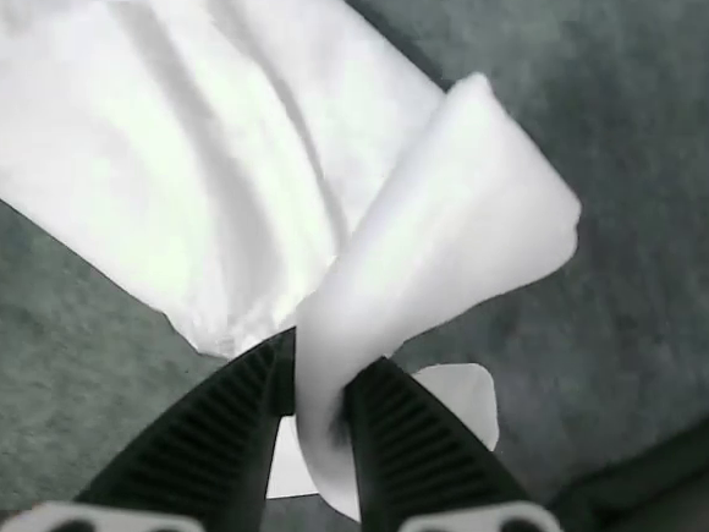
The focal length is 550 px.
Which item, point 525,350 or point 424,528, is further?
point 525,350

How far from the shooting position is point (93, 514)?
0.236 feet

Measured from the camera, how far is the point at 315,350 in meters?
0.125

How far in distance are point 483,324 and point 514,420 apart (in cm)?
5.0

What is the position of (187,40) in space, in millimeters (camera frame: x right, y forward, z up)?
(-57, 189, 77)

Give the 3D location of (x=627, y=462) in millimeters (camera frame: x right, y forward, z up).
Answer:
(127, 258, -91)

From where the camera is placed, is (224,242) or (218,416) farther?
(224,242)

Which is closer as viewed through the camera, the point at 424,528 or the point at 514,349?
the point at 424,528

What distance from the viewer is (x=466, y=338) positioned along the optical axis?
0.233 metres

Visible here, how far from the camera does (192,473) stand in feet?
0.283

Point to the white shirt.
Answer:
(430,257)

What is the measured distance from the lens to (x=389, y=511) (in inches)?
3.25

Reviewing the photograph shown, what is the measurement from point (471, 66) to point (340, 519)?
0.206 metres

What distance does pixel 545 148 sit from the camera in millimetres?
208

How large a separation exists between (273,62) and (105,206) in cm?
8.1

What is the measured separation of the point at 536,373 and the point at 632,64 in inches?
5.07

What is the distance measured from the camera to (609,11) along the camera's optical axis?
192mm

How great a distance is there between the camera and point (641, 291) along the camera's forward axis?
0.229 m
